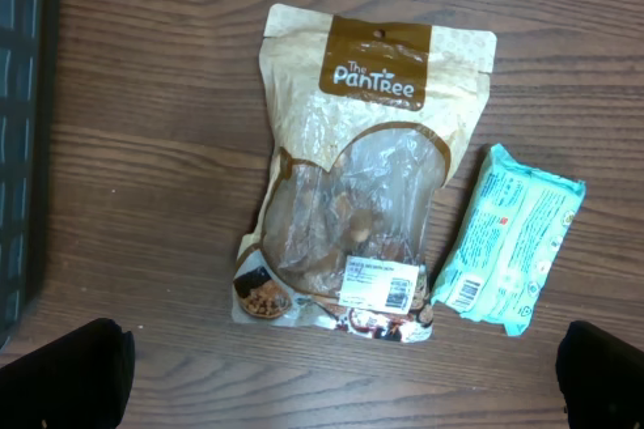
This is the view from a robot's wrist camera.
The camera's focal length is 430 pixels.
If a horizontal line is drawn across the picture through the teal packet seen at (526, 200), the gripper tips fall below it.
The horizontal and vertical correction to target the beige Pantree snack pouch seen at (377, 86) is 3.0 centimetres to the right and 1.3 centimetres up.
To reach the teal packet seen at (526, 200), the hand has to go right.
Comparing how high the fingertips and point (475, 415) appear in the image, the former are higher.
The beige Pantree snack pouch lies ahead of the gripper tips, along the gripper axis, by 21.2 centimetres.
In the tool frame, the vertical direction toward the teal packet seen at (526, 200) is down.
